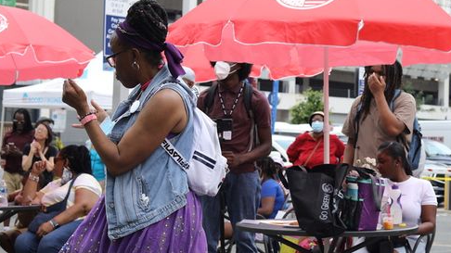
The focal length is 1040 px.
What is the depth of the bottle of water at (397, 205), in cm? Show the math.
Opposite edges: (394, 184), (397, 226)
Physical size ≈ 32.0 cm
Size in the image = √((397 − 394)² + (226 − 184)²) = 42 px
Distance = focal length × physical size / size in the image = 1040 × 32.0 / 42 = 792.4 cm
